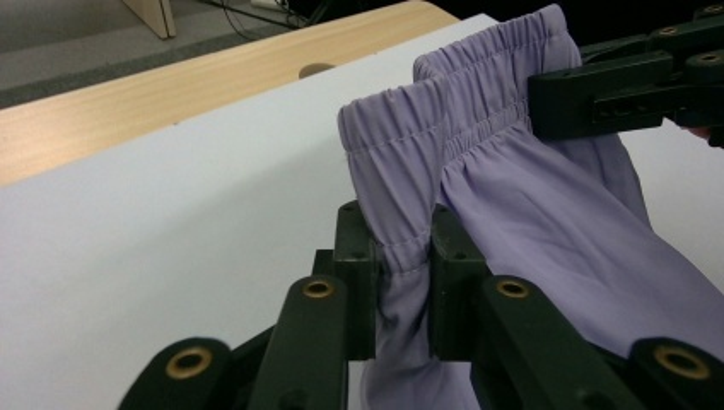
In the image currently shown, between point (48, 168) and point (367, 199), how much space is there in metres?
0.265

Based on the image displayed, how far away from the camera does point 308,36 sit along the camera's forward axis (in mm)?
408

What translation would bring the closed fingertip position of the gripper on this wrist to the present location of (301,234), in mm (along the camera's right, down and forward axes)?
(-46, 10, 110)

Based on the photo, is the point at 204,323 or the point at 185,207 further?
the point at 185,207

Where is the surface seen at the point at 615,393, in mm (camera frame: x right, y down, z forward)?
(31, 23, 45)

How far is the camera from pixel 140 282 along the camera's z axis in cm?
18.9

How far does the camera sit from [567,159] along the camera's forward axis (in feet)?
0.424

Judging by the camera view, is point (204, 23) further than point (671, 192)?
Yes

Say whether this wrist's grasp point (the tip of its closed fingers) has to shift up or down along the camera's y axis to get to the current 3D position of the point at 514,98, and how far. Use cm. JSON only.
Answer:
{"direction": "up", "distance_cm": 4.3}

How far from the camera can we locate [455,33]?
428 mm

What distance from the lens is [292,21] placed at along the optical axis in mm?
1680

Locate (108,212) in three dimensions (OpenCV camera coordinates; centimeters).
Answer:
(-14.4, 0.4, 21.0)

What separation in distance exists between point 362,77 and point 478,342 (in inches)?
11.88

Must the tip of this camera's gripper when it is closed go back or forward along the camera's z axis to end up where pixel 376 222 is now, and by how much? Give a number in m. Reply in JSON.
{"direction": "back", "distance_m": 0.028}

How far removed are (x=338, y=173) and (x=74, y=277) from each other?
6.30 inches

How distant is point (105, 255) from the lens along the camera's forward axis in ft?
0.637

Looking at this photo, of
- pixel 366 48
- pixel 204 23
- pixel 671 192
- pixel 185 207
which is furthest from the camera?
pixel 204 23

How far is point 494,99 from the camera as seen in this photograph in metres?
0.120

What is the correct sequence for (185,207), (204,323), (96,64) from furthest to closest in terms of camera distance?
(96,64)
(185,207)
(204,323)

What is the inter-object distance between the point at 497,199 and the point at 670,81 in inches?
2.54

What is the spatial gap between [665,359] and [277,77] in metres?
0.351

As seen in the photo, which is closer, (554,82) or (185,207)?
(554,82)

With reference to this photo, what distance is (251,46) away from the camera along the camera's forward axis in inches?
14.80

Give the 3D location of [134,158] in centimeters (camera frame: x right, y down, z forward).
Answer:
(-14.6, -3.1, 23.7)

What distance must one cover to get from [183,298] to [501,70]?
0.176m

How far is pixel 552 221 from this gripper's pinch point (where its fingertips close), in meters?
0.054

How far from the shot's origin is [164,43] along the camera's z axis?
57.15 inches
